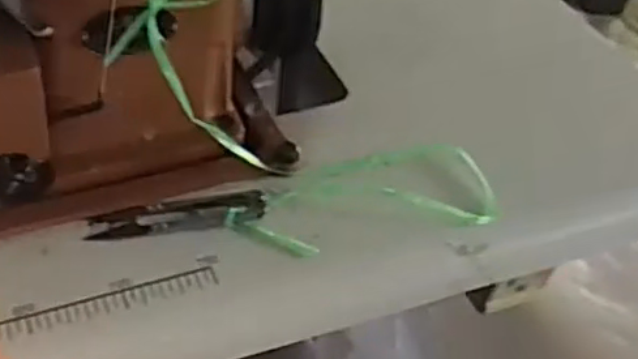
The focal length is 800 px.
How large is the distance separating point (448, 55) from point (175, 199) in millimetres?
250

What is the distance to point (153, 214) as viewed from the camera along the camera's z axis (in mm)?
446

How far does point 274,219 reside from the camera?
45.7cm

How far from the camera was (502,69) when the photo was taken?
1.942 ft

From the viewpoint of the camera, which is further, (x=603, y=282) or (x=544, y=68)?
(x=603, y=282)

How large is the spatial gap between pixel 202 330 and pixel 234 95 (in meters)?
0.156

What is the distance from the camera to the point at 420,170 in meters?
0.502

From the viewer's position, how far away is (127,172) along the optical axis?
0.459 m

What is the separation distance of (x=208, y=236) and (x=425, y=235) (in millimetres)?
124

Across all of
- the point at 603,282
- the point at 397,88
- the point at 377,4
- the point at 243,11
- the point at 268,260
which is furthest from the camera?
the point at 603,282

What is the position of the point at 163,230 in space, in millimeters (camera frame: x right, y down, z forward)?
(-86, 28, 440)

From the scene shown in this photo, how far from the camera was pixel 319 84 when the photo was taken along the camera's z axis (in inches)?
21.43

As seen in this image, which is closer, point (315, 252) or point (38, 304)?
point (38, 304)

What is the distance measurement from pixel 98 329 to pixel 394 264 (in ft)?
0.556

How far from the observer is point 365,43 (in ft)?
2.013

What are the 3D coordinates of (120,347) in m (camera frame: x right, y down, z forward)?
(-0.099, 0.085, 0.392)

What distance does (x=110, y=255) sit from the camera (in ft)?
1.399

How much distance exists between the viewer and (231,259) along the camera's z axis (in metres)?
0.435

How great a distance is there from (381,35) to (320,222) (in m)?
0.213

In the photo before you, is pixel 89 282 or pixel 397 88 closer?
pixel 89 282

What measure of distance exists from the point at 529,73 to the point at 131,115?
278mm

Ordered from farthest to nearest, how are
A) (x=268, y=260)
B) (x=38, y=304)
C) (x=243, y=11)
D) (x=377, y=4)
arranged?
(x=377, y=4)
(x=243, y=11)
(x=268, y=260)
(x=38, y=304)

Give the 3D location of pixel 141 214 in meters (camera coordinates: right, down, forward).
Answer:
(-0.100, 0.020, 0.445)
